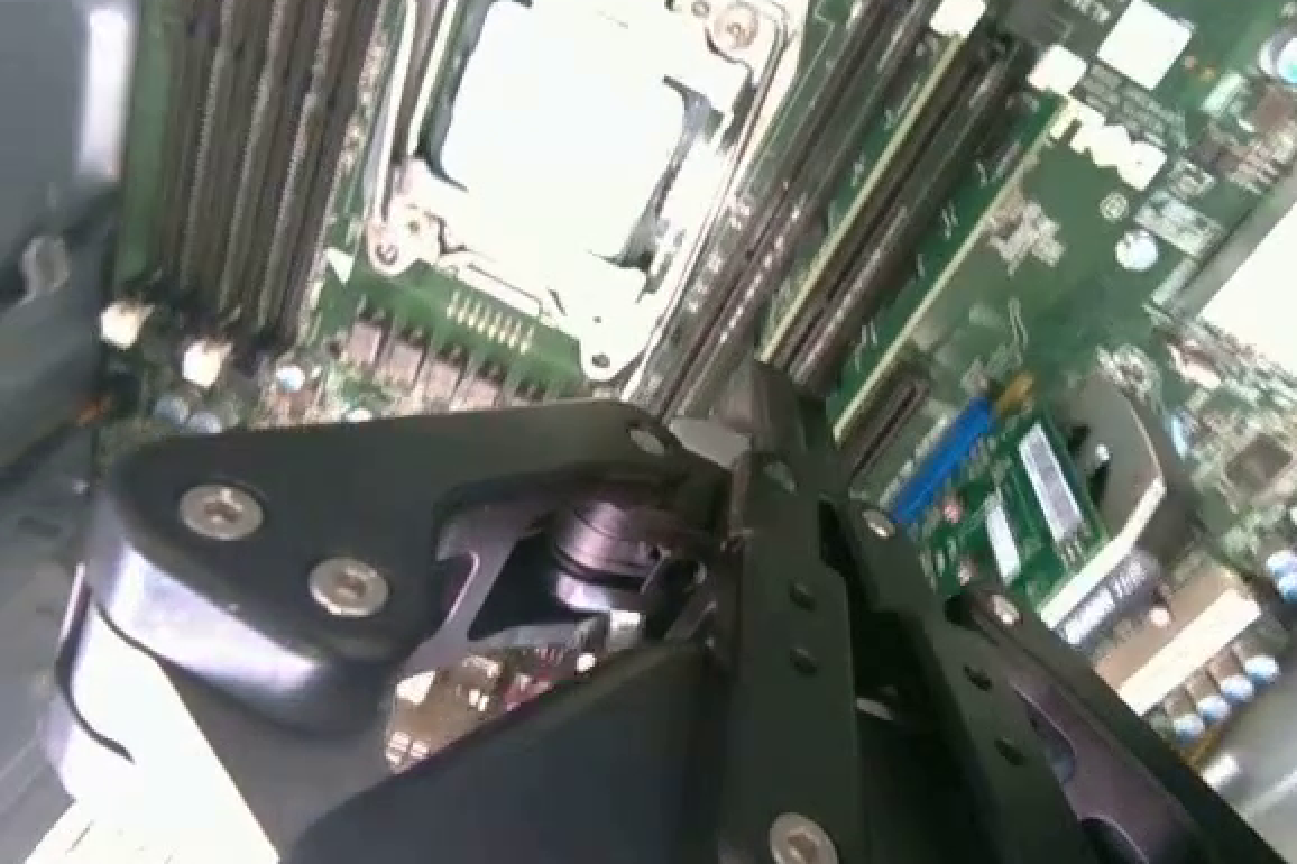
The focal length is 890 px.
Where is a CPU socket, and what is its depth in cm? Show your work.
Position in the image: (606, 77)
Edges: (433, 34), (732, 183)
Size in the image = √((732 - 433)² + (183 - 34)²) = 334 px
Real size ≈ 6.8 cm
Distance from the camera = focal length · real size / size in the image = 890 · 6.8 / 334 = 18.1 cm
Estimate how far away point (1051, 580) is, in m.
0.159
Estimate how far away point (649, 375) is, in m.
0.219
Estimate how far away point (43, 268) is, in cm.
20.0
